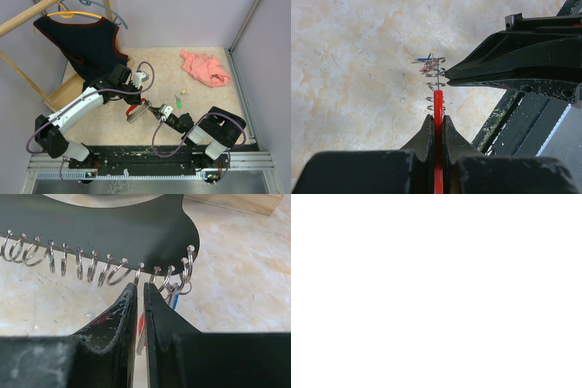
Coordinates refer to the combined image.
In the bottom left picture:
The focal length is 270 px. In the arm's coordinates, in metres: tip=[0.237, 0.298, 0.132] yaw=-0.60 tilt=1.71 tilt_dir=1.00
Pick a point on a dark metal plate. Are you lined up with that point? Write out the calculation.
Dark metal plate: pixel (82, 224)
Where the gripper would land, going straight down: (108, 379)
Error right in the picture: about -0.040 m
Error up in the picture: about 0.031 m
Picture right, in the arm's axes = (cos(yaw), sin(yaw)) = (cos(-0.60), sin(-0.60)) = (0.825, -0.565)
Picture up, in the arm's axes = (-sin(yaw), cos(yaw)) = (0.565, 0.825)
Move = error right * picture right + error up * picture up = -0.040 * (0.825, -0.565) + 0.031 * (0.565, 0.825) = (-0.015, 0.048) m
Goal = tip + move = (0.237, 0.298) + (-0.015, 0.048) = (0.222, 0.346) m
Length of the move = sqrt((-0.015)^2 + 0.048^2) = 0.050 m
Lined up (within 0.02 m)? 0.050 >= 0.02, so no
